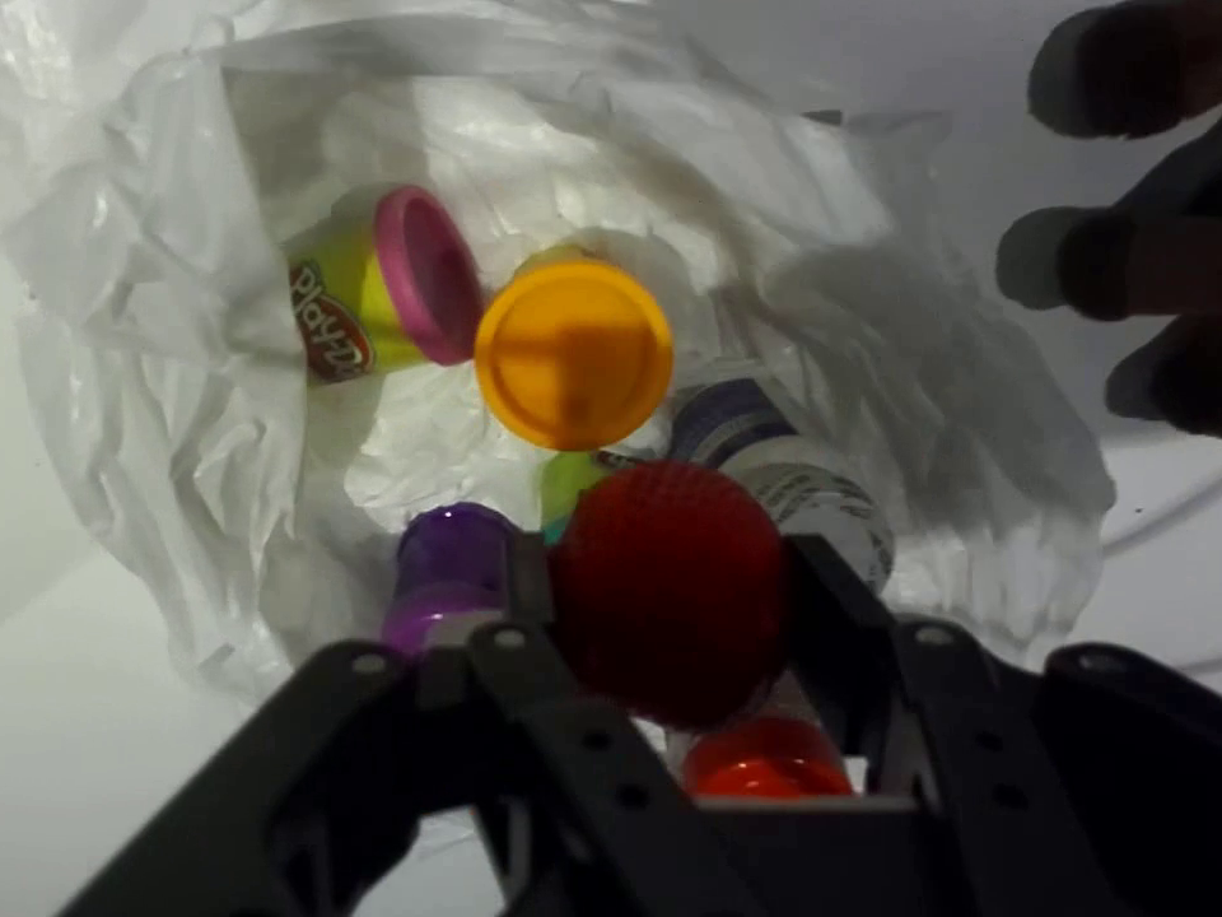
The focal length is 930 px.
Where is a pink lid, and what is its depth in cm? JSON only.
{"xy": [428, 269], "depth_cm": 24.8}
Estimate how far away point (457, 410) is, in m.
0.298
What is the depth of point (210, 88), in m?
0.171
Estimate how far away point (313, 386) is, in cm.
27.1
